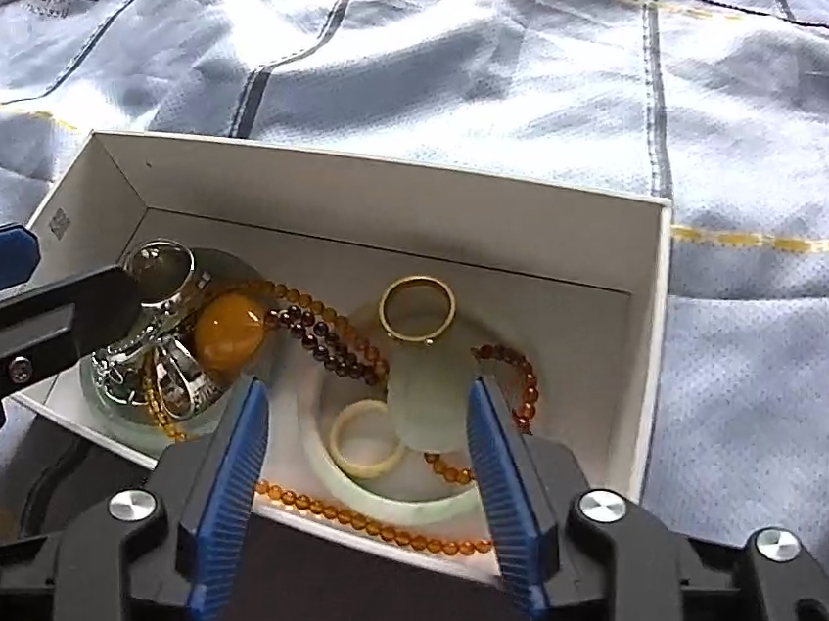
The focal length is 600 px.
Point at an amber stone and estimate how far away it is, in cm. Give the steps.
Location: (226, 335)
Edges: (201, 364), (255, 301)
Span in the image = √((255 - 201)² + (364 - 301)²) = 83 px
Physical span ≈ 2.4 cm
Depth = focal length × physical span / span in the image = 600 × 2.4 / 83 = 17.3 cm
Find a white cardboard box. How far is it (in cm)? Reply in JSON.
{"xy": [564, 269], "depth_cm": 17.0}
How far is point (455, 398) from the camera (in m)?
0.154
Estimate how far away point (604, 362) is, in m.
0.159
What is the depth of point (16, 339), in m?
0.105
